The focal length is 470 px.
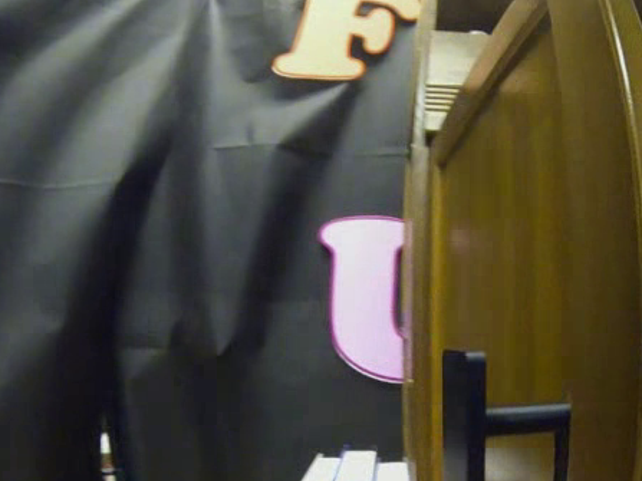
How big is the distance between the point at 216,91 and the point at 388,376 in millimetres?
654

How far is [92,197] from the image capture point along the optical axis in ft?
1.836

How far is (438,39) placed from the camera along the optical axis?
1.373 ft

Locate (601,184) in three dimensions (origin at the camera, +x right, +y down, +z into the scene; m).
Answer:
(0.087, -0.026, 0.129)

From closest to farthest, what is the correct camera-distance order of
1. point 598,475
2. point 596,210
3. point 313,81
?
point 598,475 < point 596,210 < point 313,81

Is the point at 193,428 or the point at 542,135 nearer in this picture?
the point at 542,135

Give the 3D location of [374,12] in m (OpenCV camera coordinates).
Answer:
(0.061, -0.552, 0.858)

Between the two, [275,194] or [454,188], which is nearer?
[454,188]

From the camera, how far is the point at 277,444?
676 mm

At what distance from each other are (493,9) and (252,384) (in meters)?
0.868

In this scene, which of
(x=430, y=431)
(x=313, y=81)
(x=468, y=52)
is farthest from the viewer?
(x=313, y=81)

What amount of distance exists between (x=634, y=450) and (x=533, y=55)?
8.09 inches

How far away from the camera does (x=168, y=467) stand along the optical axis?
560 mm

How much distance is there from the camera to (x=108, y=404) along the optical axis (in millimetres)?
527

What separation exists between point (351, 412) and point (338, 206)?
0.388 metres

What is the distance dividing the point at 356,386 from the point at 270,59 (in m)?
0.706

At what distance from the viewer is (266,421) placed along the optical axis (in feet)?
2.238

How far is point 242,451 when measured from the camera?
0.662m

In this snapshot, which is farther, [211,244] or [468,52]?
[211,244]

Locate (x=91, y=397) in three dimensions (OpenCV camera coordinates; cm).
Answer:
(-30.5, 19.0, 50.2)

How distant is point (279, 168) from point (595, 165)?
2.214ft

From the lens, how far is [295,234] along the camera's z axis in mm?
764

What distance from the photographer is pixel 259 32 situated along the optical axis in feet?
2.804
